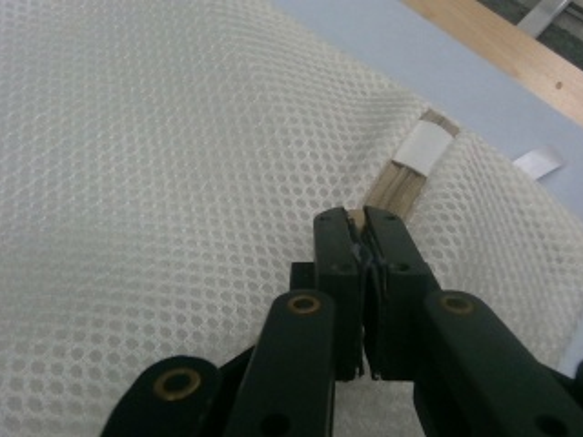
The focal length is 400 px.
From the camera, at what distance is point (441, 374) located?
0.062 meters

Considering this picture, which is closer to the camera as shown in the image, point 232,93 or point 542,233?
point 542,233

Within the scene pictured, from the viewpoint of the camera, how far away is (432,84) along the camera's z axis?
15.9 centimetres

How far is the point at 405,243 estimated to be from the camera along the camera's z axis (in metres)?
0.085

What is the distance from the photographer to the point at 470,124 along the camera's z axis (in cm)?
15.3

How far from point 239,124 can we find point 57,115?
0.059 metres

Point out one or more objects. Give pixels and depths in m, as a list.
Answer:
- zipper [394, 188]: 0.116 m
- small white label [538, 162]: 0.148 m

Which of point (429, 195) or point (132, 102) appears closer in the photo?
point (429, 195)

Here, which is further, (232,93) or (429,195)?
(232,93)

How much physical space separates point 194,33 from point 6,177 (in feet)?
0.266

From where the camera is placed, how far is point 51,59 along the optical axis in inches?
5.67

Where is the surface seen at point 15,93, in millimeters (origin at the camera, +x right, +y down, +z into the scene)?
(-91, -42, 137)

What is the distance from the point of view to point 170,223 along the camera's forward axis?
0.410 feet

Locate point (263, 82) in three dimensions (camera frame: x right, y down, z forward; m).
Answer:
(-0.010, -0.050, 0.146)

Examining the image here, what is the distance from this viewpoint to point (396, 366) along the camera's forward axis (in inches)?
2.99

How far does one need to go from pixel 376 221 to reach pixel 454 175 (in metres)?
0.054

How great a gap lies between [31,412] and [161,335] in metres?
0.034

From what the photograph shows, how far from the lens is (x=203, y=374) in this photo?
0.195 feet
